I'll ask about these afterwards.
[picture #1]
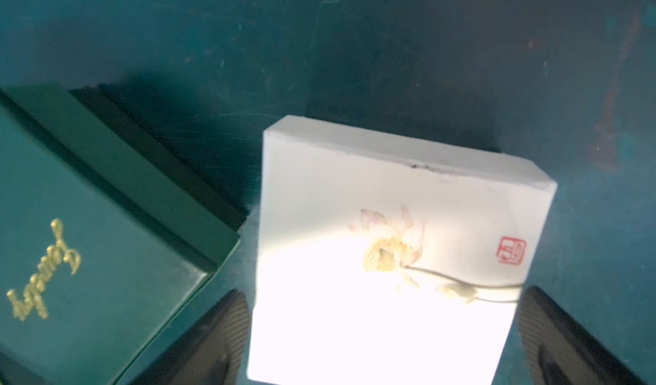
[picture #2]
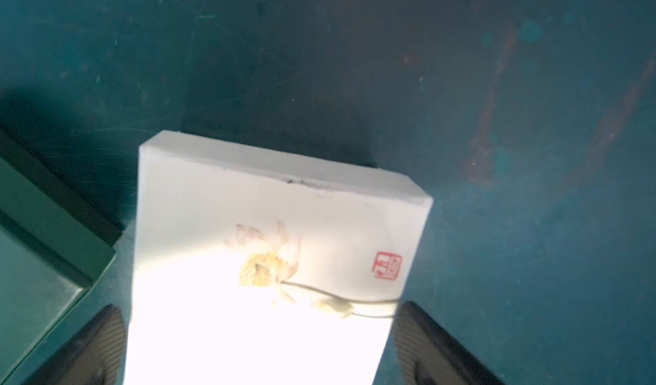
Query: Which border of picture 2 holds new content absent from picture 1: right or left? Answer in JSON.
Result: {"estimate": "right"}
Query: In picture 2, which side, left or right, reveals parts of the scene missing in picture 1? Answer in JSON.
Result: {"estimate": "right"}
